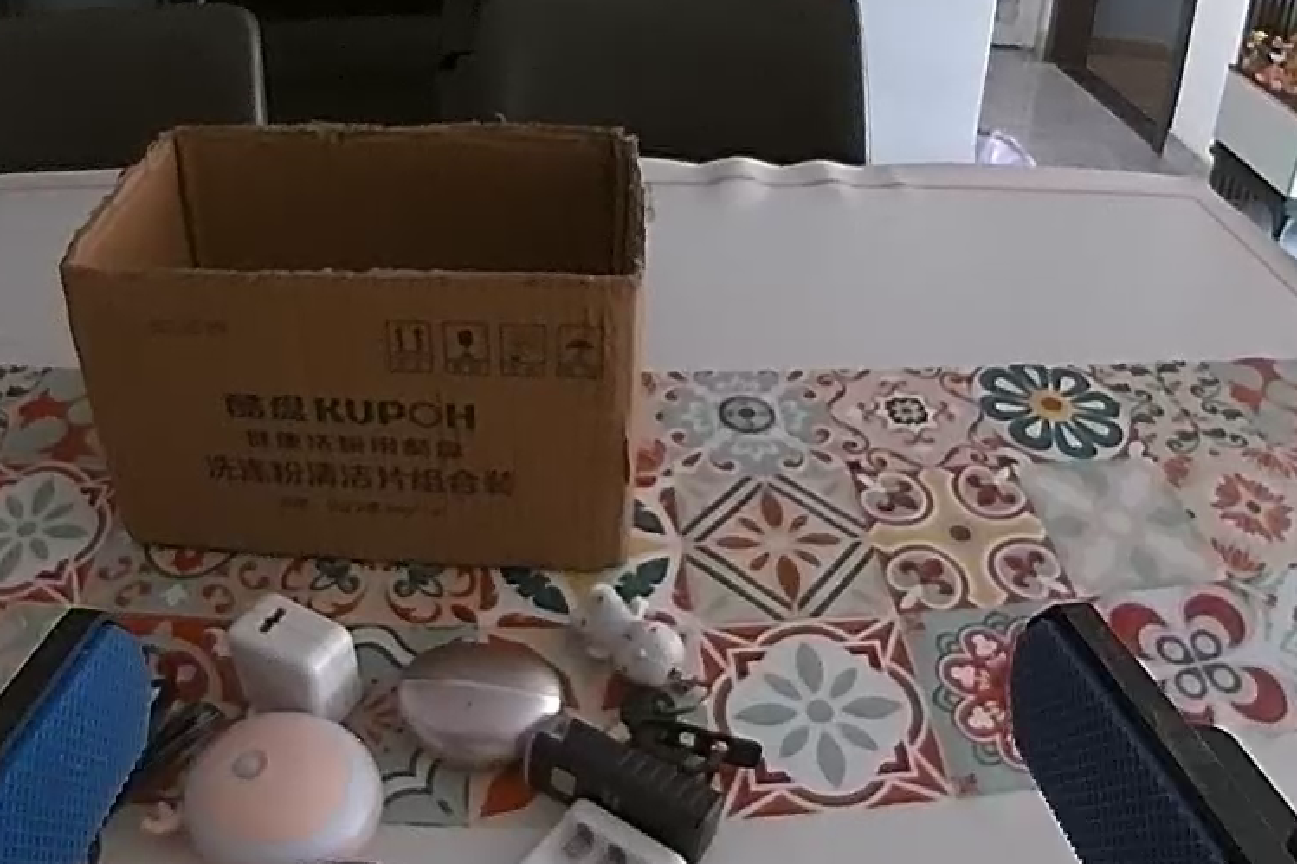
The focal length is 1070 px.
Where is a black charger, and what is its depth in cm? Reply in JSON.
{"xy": [631, 776], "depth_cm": 34.6}
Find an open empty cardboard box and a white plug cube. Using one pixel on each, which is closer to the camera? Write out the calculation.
Open empty cardboard box: pixel (371, 386), depth ~ 41.4 cm
White plug cube: pixel (293, 655), depth ~ 37.1 cm
Comparison: 37.1 < 41.4
Closer: white plug cube
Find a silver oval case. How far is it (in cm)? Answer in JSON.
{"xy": [483, 698], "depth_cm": 37.6}
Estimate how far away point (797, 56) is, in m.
0.99
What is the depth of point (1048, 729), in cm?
9.8
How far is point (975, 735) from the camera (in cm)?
38.7
